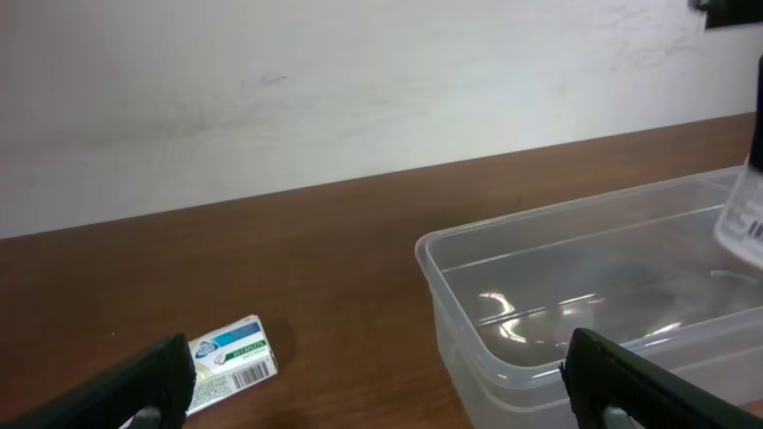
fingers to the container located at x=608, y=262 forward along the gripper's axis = 207 millimetres.
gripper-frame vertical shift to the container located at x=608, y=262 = Down by 109 millimetres.
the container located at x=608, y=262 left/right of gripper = Right.
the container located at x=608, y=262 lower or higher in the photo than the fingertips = Higher.
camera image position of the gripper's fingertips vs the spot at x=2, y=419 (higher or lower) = Higher.
